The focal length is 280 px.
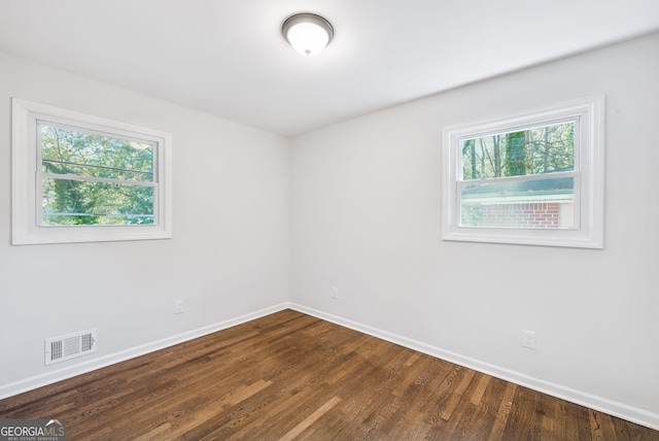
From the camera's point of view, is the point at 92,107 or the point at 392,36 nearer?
the point at 392,36

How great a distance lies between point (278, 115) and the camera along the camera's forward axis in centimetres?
321

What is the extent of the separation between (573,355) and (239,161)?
11.9 feet

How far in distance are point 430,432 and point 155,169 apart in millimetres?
3175

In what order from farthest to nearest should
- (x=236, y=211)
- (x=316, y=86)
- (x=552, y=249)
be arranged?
(x=236, y=211) > (x=316, y=86) > (x=552, y=249)

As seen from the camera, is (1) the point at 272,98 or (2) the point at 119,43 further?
(1) the point at 272,98

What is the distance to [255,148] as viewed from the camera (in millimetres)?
3633

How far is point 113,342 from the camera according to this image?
2486 mm

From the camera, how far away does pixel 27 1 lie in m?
1.55

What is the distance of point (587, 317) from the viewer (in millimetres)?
1970

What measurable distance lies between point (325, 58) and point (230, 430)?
2.57 m

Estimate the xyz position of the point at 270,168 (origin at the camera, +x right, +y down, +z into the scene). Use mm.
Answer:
(-801, -704, 3809)

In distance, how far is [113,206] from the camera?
2.57 meters

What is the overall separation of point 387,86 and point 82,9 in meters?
2.12

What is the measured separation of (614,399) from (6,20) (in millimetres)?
4534

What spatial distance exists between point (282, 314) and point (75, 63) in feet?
10.5

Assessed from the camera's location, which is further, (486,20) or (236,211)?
(236,211)

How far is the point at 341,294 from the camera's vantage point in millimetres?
3439

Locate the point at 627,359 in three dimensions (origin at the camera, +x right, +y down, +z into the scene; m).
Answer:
(1.95, 0.91, 1.84)

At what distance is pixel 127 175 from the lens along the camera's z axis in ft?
8.70

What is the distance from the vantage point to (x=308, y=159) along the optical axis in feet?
12.5

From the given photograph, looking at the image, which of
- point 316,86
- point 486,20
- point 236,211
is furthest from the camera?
point 236,211

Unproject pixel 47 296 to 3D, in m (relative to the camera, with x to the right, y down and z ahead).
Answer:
(-2.18, 0.59, 2.18)
